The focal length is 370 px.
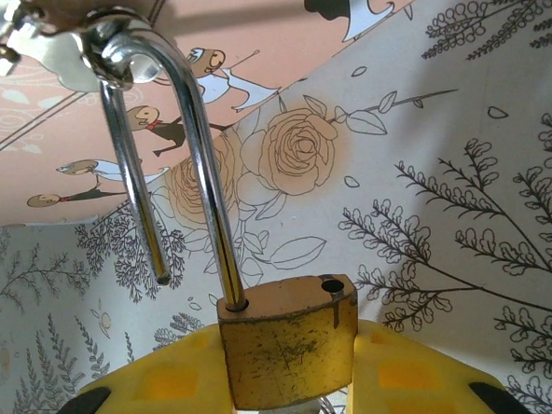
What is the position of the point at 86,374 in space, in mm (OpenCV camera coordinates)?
(-94, 83, 181)

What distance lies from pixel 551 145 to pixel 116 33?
8.9 centimetres

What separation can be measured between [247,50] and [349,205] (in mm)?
48

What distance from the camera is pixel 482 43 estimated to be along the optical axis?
3.19 inches

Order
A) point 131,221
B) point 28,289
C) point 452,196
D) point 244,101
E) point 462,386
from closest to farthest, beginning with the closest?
point 462,386 → point 452,196 → point 244,101 → point 131,221 → point 28,289

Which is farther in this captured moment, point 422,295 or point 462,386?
point 422,295

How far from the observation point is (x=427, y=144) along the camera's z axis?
88mm

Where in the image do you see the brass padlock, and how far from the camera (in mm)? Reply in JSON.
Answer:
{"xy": [287, 333], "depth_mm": 77}

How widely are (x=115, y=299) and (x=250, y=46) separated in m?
0.129

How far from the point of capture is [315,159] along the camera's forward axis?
0.106 m

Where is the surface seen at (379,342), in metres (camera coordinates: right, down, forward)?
(0.022, 0.030, 0.079)

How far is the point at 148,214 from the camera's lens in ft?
0.255

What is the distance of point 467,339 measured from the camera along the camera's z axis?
8.3 cm

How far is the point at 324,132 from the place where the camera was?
4.11 inches

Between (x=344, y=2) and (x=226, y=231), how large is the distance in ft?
0.197

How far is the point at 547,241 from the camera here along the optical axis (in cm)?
7.5

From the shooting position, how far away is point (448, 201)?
86 mm

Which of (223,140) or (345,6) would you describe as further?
(223,140)
